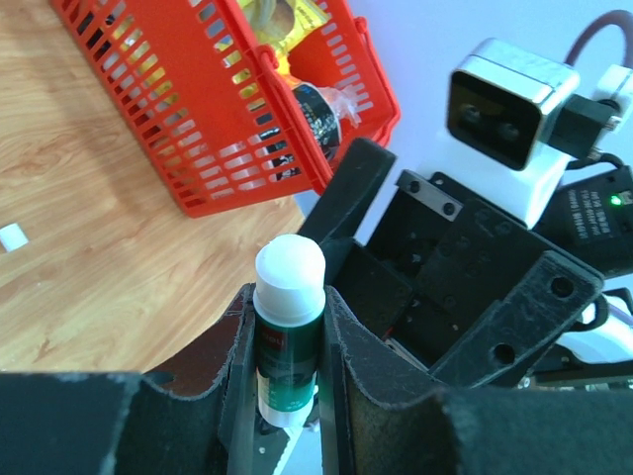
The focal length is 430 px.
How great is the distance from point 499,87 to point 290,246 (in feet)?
0.36

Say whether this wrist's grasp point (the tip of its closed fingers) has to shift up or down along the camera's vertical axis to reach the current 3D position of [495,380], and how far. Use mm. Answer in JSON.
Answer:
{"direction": "down", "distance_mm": 34}

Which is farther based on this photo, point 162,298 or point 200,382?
point 162,298

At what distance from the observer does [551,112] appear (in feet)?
0.52

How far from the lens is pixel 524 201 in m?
0.19

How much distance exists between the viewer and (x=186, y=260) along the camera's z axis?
556mm

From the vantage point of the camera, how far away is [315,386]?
0.14 meters

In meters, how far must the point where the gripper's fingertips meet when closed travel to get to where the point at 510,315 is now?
0.08

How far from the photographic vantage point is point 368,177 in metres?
0.20

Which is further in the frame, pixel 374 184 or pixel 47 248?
pixel 47 248

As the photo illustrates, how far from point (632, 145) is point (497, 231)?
0.61 metres

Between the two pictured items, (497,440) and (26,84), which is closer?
(497,440)

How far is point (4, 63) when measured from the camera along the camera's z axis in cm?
42.4

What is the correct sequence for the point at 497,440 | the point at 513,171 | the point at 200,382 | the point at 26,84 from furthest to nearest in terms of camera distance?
the point at 26,84
the point at 513,171
the point at 200,382
the point at 497,440

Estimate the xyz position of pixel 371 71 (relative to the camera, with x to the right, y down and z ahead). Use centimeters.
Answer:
(8.2, -25.0, 65.2)

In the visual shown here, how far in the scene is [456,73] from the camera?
17.3 cm

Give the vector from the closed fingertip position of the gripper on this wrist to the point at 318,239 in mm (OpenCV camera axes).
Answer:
(10, -18, 50)

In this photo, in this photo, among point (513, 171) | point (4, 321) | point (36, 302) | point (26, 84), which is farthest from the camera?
point (26, 84)

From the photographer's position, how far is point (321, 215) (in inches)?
8.00

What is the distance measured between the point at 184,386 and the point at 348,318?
53mm

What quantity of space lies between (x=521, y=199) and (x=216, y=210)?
0.41 metres

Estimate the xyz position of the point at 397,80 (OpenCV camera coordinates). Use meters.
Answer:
(0.130, -0.255, 0.706)

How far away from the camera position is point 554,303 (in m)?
0.16

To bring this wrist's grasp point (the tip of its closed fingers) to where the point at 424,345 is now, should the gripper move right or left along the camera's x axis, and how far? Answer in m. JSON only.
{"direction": "right", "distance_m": 0.061}

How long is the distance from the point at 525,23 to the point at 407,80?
0.577 ft

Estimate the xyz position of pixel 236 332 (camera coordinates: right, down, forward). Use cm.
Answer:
(-1.9, 2.2, 9.9)
